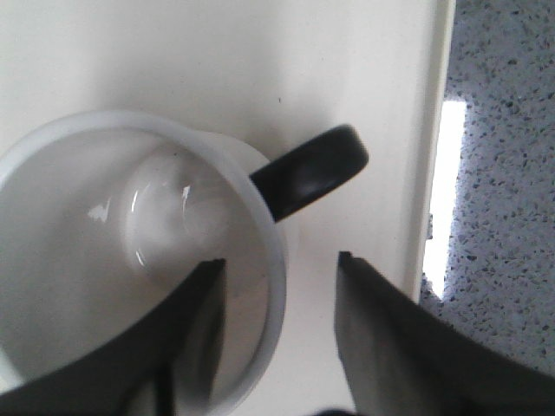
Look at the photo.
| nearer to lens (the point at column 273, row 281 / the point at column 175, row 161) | the point at column 273, row 281 |
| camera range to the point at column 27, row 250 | 5.5 inches |
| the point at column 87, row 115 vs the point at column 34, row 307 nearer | the point at column 87, row 115 |
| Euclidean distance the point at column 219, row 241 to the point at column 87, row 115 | 3.7 inches |
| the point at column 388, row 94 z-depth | 7.4 inches |
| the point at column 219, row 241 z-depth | 7.7 inches |
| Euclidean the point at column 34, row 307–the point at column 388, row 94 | 6.2 inches |
